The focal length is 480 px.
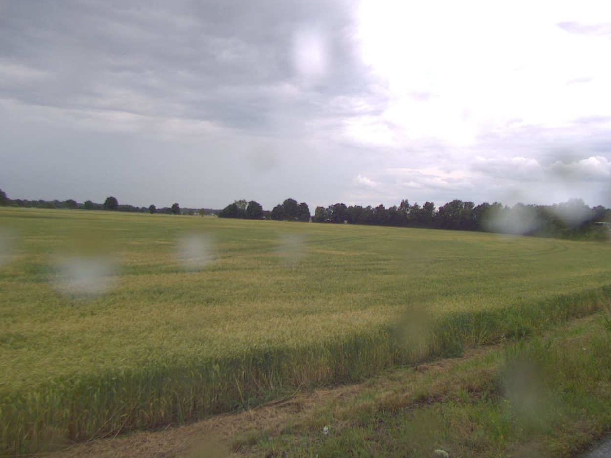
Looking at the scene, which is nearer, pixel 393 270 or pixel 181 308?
pixel 181 308

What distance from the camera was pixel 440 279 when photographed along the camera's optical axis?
19240 mm

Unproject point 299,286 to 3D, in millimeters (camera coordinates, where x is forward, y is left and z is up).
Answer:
(15703, 197, -1799)

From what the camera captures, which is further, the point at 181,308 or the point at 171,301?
the point at 171,301

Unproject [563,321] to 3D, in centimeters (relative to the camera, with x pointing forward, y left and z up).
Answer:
(1186, -641, -223)

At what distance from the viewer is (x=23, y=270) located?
17881 millimetres

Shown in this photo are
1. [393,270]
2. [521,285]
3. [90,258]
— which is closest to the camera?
[521,285]

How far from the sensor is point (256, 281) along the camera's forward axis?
659 inches

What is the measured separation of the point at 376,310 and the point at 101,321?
600 centimetres

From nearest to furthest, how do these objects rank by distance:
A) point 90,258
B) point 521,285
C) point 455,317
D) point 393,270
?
point 455,317
point 521,285
point 393,270
point 90,258

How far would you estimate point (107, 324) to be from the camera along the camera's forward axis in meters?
8.96

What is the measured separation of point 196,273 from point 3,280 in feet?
20.3

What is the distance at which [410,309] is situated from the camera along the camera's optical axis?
11.4 meters

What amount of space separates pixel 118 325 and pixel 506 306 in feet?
29.1

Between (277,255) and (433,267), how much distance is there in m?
9.79

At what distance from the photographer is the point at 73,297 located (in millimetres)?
12055

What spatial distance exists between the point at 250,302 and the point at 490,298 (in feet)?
22.1

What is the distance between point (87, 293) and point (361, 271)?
39.8 ft

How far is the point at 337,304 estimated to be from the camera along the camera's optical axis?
1219 cm

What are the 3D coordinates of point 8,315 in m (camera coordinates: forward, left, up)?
(9.58, 5.83, -1.64)

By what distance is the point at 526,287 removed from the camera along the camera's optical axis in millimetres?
17060

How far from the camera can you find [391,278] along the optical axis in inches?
718

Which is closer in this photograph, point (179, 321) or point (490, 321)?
point (179, 321)
